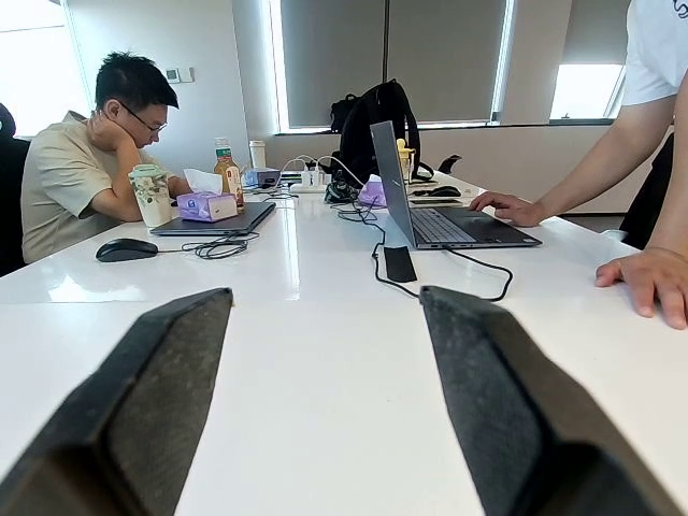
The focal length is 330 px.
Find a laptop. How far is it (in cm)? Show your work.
Pixel: (234, 226)
Endpoints: (168, 236), (269, 213)
Span in pixels = √((269 − 168)² + (236 − 213)²) = 104 px
Actual span ≈ 26.2 cm
Distance = focal length × actual span / span in pixels = 330 × 26.2 / 104 = 83.1 cm
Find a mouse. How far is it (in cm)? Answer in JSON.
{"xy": [123, 249], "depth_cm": 63.2}
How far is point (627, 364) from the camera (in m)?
0.328
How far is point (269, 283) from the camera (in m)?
0.523
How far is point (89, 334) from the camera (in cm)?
39.8
